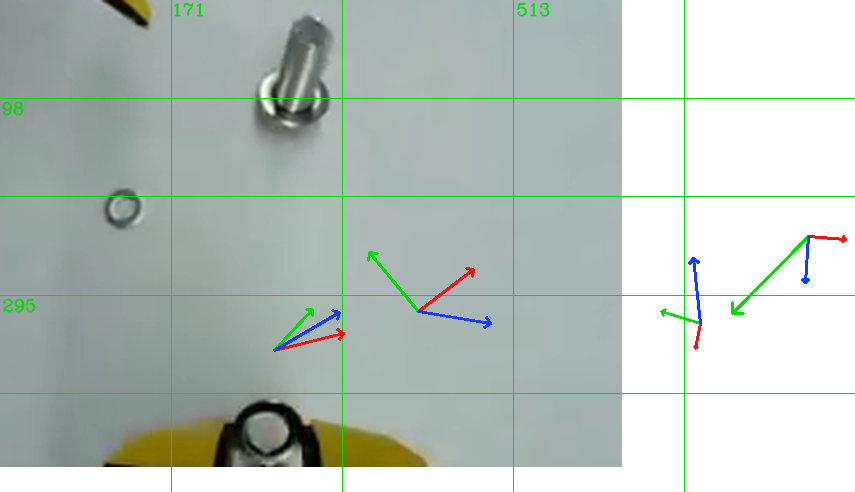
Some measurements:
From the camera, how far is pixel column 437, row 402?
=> around 21.8 cm
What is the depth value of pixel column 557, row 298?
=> around 25.2 cm
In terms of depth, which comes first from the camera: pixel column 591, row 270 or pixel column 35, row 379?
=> pixel column 35, row 379
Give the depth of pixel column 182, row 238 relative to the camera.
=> around 21.7 cm
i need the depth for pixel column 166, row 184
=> around 22.4 cm
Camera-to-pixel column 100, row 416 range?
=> around 18.4 cm
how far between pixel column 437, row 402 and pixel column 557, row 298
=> around 9.8 cm
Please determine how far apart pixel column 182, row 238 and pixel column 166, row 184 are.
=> around 2.9 cm
